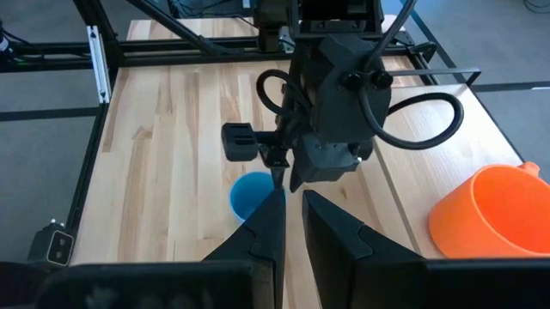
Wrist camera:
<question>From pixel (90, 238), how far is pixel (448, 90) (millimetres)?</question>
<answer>624</answer>
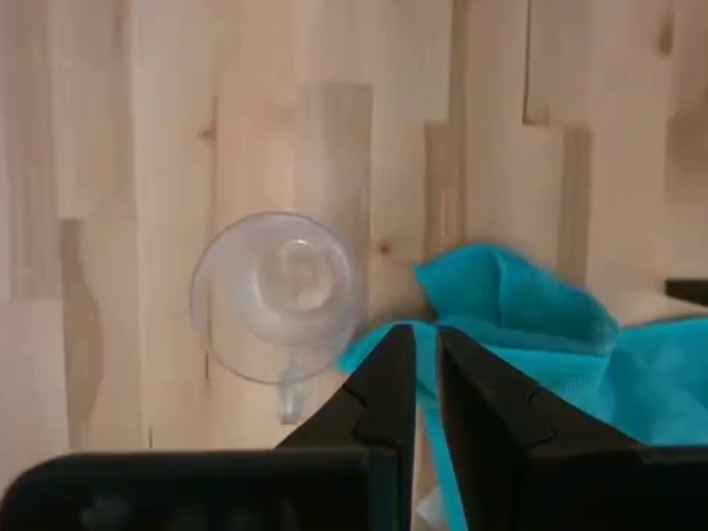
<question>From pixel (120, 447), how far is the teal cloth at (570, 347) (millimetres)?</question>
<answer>270</answer>
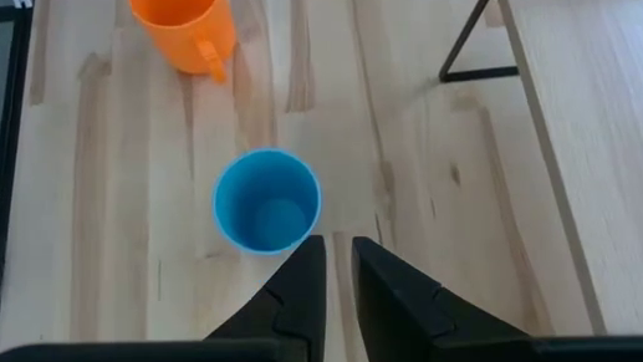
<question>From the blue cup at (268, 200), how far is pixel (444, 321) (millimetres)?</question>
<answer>338</answer>
